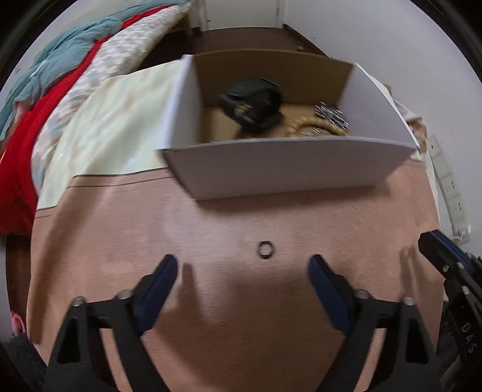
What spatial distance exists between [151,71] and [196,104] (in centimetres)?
20.0

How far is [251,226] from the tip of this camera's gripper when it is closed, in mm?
21

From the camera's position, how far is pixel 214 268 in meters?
0.13

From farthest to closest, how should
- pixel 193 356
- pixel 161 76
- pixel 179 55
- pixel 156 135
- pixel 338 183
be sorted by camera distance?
1. pixel 179 55
2. pixel 161 76
3. pixel 156 135
4. pixel 338 183
5. pixel 193 356

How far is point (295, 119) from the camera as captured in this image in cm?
17.6

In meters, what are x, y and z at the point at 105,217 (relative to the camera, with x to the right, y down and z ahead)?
(-0.129, 0.012, 0.140)

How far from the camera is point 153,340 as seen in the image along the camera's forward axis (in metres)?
0.10

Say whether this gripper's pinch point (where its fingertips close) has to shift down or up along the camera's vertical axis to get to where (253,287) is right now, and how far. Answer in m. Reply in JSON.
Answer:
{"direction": "down", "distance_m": 0.025}

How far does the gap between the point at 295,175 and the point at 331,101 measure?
0.469ft

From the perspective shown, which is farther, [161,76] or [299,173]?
[161,76]

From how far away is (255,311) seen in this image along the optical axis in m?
0.12

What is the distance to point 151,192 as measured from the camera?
0.15m

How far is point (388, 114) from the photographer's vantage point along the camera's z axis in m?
0.11

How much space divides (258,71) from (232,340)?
0.23 metres

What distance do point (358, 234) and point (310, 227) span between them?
0.05 metres

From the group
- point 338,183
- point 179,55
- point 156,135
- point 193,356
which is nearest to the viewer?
point 193,356

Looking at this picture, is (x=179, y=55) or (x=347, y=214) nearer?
(x=347, y=214)

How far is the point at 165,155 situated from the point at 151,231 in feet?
0.26

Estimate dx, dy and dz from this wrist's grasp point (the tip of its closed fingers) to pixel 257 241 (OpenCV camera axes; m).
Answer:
(0.011, -0.007, 0.005)

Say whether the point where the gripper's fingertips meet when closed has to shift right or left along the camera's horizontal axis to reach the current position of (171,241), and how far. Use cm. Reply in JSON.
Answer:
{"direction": "left", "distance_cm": 5.5}

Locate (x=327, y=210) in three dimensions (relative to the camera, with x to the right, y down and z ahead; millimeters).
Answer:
(71, 5, 143)

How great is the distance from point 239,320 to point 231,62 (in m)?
0.22

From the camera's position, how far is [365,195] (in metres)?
0.15

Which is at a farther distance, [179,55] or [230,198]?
[179,55]

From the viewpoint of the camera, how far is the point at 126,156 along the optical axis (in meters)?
0.16

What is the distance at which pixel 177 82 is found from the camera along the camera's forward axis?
0.10 meters

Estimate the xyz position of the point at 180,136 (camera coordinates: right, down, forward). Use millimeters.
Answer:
(-38, -42, 104)
